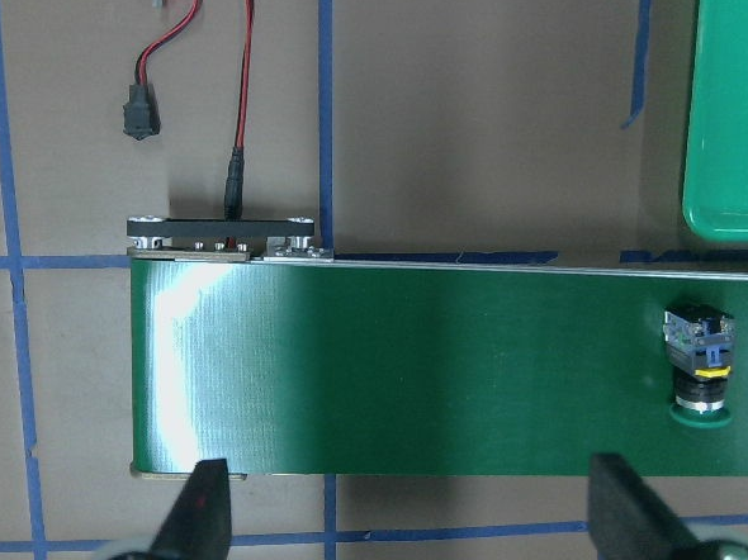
To be level with the green tray at column 723, row 174, the gripper must still advance 324 mm.
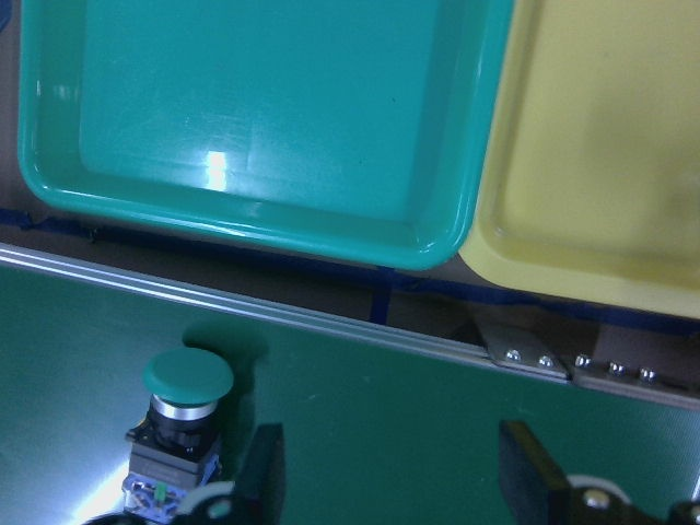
To be level with the green cap, the gripper must still advance 75 mm.
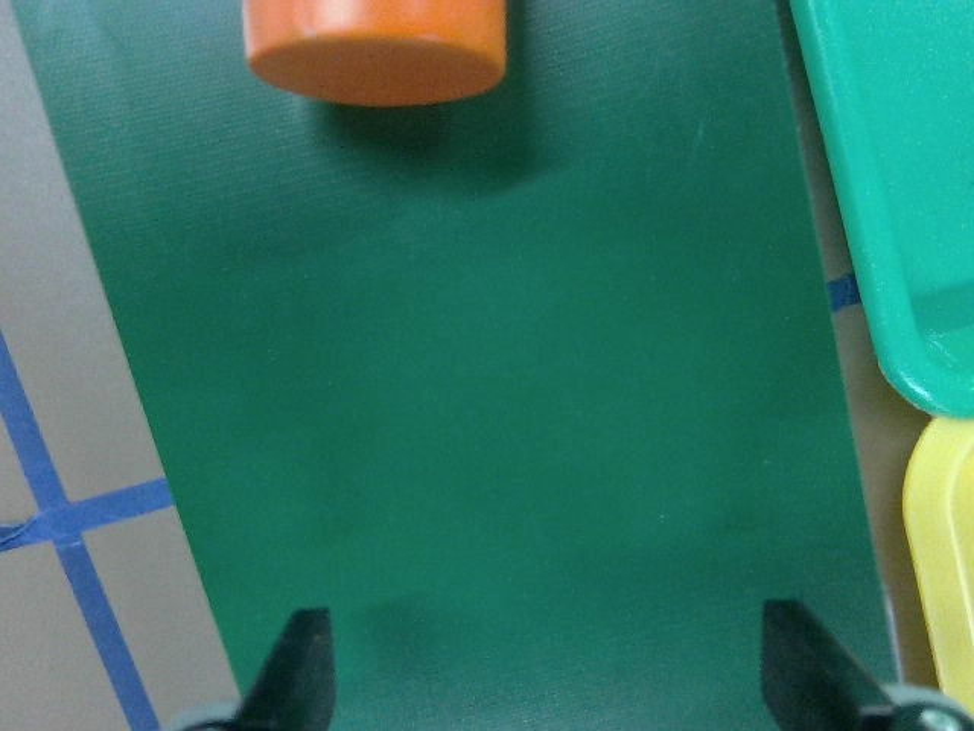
To be level with the green tray at column 891, row 64, the gripper must still advance 62 mm.
